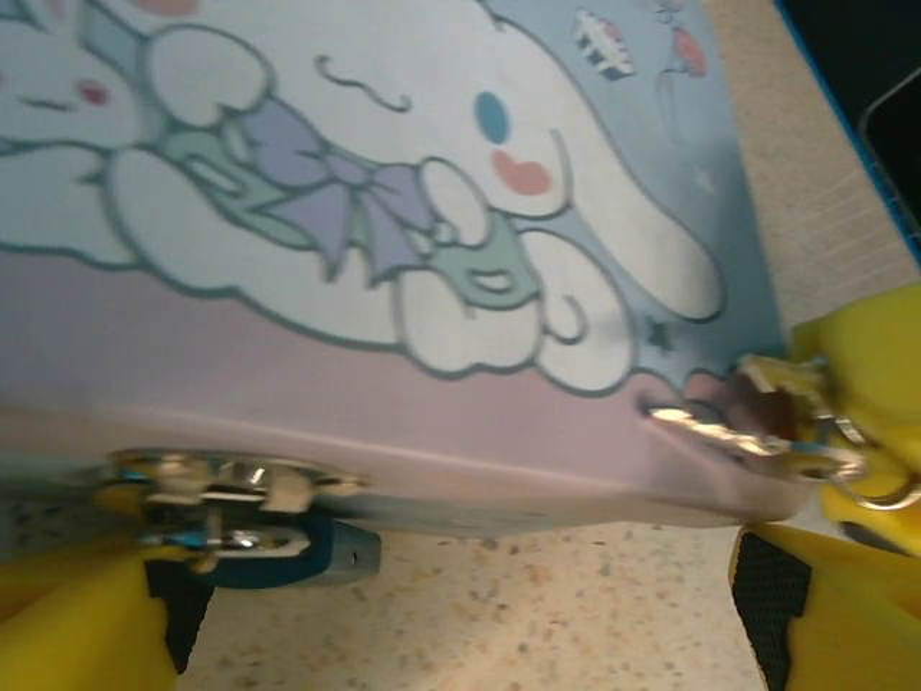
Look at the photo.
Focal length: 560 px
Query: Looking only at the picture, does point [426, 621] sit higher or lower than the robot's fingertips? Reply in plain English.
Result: Point [426, 621] is lower in the picture.
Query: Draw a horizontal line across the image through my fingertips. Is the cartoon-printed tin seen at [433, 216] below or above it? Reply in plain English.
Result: The cartoon-printed tin seen at [433, 216] appears above the fingertips in the image.
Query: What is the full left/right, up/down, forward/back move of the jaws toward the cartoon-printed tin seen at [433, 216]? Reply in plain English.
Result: That's 4 mm left, 58 mm up and 8 mm back.
